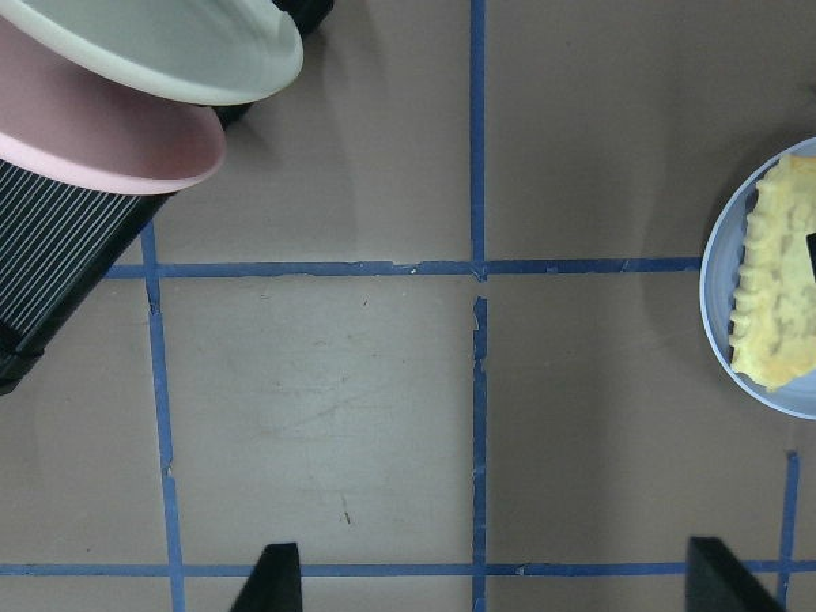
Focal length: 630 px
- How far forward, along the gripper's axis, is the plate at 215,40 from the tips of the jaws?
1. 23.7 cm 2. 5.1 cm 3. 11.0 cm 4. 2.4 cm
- 1
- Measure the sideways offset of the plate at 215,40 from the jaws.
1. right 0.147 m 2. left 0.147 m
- 2
